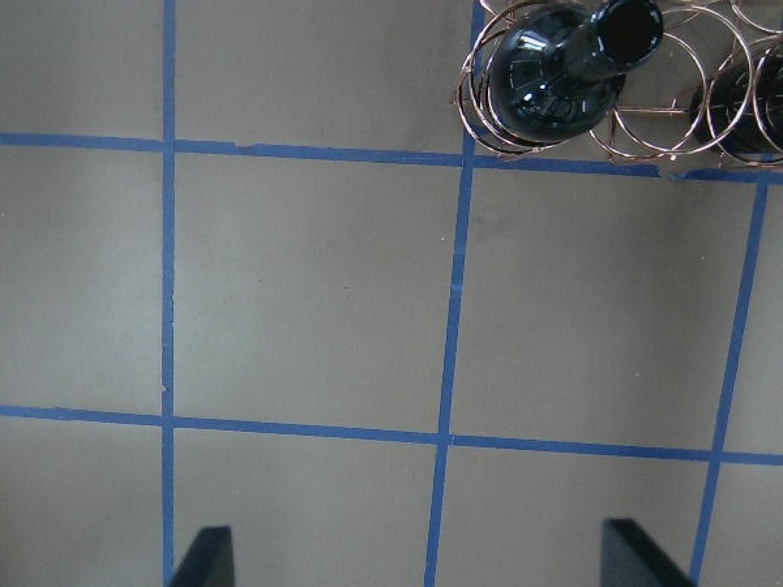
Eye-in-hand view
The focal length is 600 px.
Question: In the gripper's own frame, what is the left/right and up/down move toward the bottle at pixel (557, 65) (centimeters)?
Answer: Shift 7.8 cm to the right and 16.4 cm up.

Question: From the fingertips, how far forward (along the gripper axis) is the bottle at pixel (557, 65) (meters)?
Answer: It's 0.142 m.

